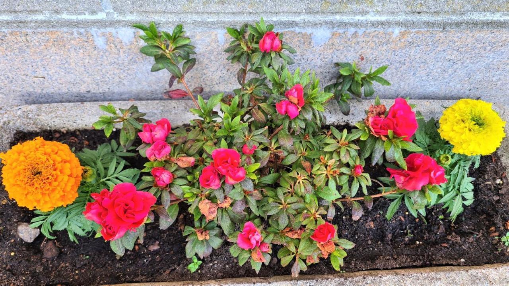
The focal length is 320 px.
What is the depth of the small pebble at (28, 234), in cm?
39.5
